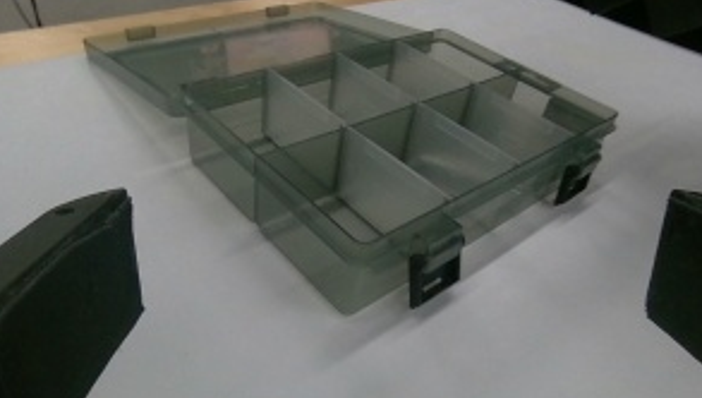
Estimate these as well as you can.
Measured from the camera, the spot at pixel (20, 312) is 2.4 inches away.
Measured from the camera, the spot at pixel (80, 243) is 2.8 inches away.
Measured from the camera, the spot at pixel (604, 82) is 16.9 inches away.
